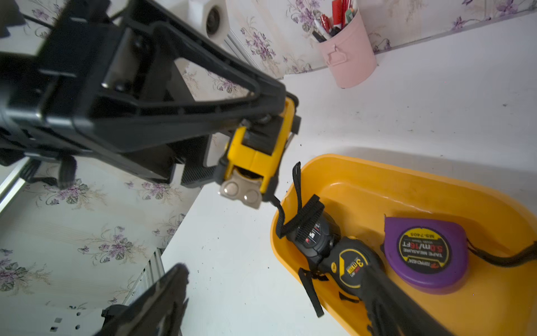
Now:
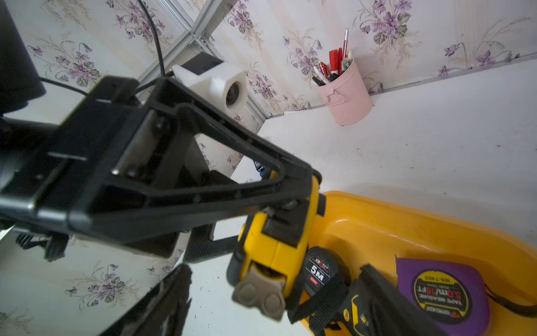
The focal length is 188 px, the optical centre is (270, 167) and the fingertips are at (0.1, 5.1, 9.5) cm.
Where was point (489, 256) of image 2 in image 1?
[476, 214]
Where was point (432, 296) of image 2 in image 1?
[415, 250]
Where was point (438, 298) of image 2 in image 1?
[421, 251]
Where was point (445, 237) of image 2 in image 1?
[434, 197]
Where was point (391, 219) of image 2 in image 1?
[384, 180]
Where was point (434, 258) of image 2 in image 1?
[421, 216]
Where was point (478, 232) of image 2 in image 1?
[468, 190]
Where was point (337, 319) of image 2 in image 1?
[325, 271]
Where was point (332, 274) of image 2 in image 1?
[322, 232]
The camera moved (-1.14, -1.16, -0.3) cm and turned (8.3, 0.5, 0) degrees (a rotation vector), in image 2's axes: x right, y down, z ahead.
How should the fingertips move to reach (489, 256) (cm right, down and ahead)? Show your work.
In image 1: (476, 214)
Lens distortion: small, but non-square pixels can throw off triangulation
Depth ≈ 18.5 cm
Right of the camera ≈ 21.6 cm
Down from the camera ≈ 8.2 cm
From the fingertips = (right, down, depth) - fingertips = (21.6, 8.2, 18.5) - (0.1, 5.1, 9.5) = (21.5, 3.1, 9.0) cm
Is that point where the fingertips would close? no
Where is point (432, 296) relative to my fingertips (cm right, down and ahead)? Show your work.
In image 1: (415, 250)
Lens distortion: small, but non-square pixels can throw off triangulation
Depth ≈ 18.4 cm
Right of the camera ≈ 15.9 cm
Down from the camera ≈ 11.8 cm
From the fingertips = (right, down, depth) - fingertips = (15.9, 11.8, 18.4) - (0.1, 5.1, 9.5) = (15.8, 6.7, 8.9) cm
Is that point where the fingertips would close? no
